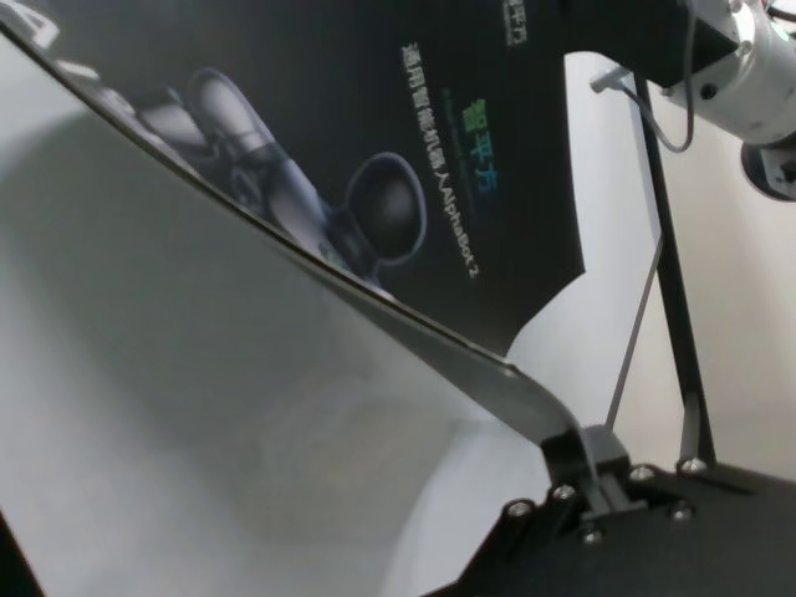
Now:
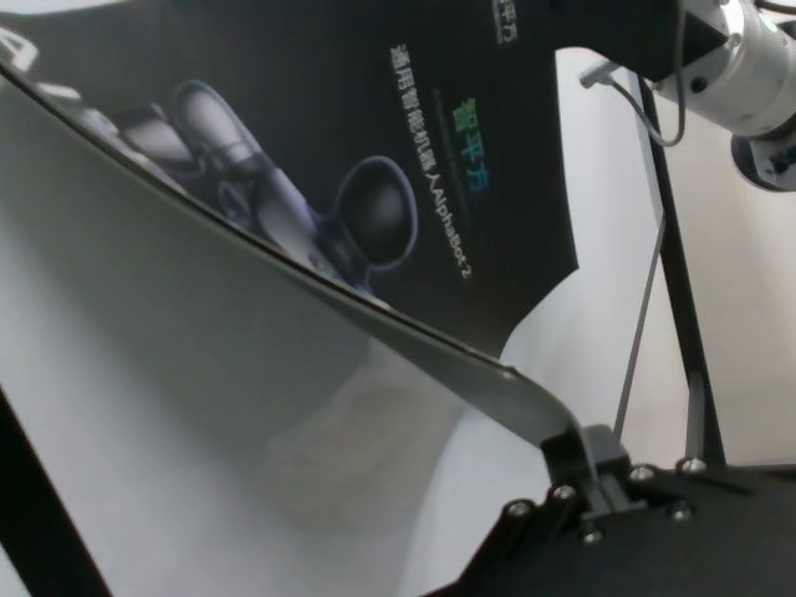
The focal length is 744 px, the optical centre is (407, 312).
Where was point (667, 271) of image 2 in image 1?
[663, 288]
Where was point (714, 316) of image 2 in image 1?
[711, 335]
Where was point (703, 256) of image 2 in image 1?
[700, 275]
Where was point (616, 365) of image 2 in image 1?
[604, 380]
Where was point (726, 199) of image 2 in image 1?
[724, 218]
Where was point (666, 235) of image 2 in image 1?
[663, 253]
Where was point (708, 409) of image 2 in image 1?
[703, 428]
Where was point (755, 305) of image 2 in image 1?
[752, 324]
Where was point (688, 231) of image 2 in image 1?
[686, 250]
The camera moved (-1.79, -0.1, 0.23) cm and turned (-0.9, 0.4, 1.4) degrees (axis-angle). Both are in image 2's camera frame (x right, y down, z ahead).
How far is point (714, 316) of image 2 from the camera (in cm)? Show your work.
In image 1: (711, 335)
Lens distortion: small
With the camera's turn undone = (711, 335) rotated by (0.9, -0.4, -1.4) degrees = (705, 316)
Shift in x = 705 - 714 = -9 px, too small to triangulate
Depth by eye: about 153.5 cm
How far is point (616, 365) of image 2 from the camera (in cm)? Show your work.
In image 1: (604, 380)
Lens distortion: small
With the camera's turn undone = (604, 380) rotated by (0.9, -0.4, -1.4) degrees = (600, 363)
Shift in x = 600 - 616 = -16 px
Pixels from centre = 600 - 407 = 193 px
Depth = (focal length * move right - pixels from centre * move ahead) / shift = (744 * (-1.79) - 193 * 0.23) / (-16) = (-1331.76 - 44.39) / (-16) = -1376.15 / (-16) = 86.0 cm
